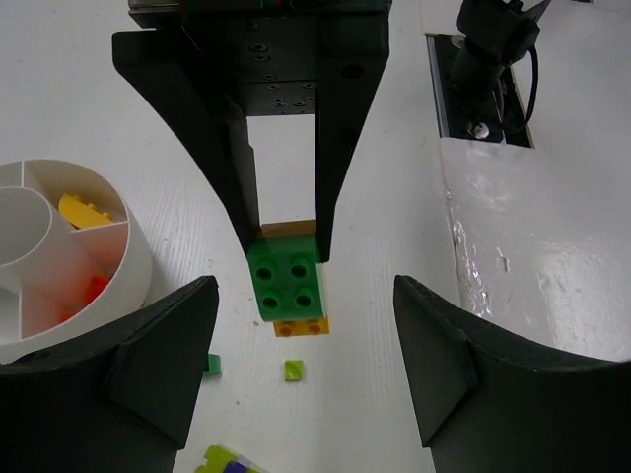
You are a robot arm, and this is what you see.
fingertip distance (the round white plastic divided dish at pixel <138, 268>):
20.6 cm
